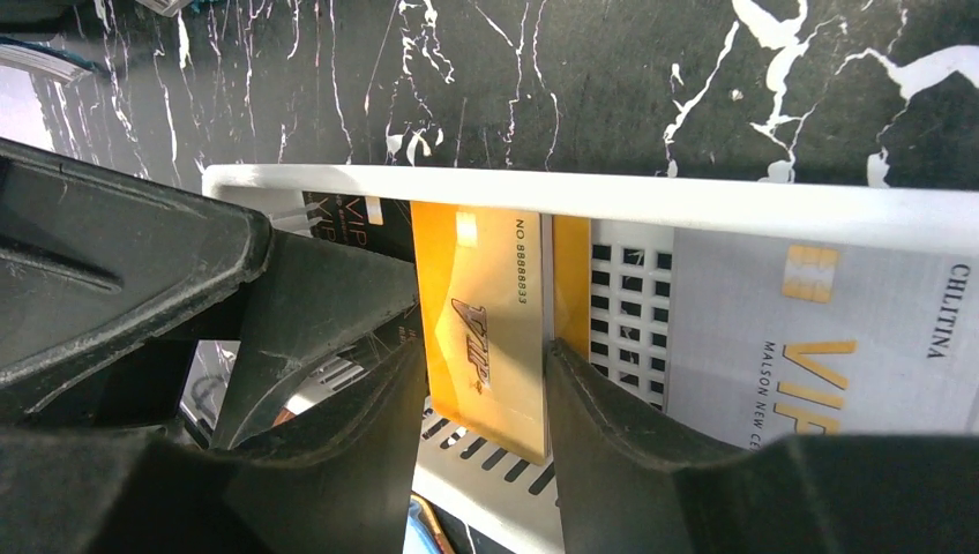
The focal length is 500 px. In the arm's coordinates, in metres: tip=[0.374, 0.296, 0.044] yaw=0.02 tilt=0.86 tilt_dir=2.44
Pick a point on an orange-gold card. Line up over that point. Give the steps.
Orange-gold card: at (477, 242)
Going straight down, the gripper lands at: (502, 336)
Gap right in the picture ≈ -0.009 m
Gap up in the picture ≈ 0.028 m
Picture right, in the arm's axes = (cos(yaw), sin(yaw)) = (cos(0.02), sin(0.02)) = (1.000, 0.020)
Picture up, in the arm's axes = (-sin(yaw), cos(yaw)) = (-0.020, 1.000)
Move = gap right × picture right + gap up × picture up = -0.009 × (1.000, 0.020) + 0.028 × (-0.020, 1.000) = (-0.010, 0.028) m
Target = tip + move = (0.374, 0.296) + (-0.010, 0.028) = (0.364, 0.324) m
Length of the move = √((-0.010)² + 0.028²) = 0.030 m
Lined up already (within 0.02 m)? 0.030 ≥ 0.02, so no
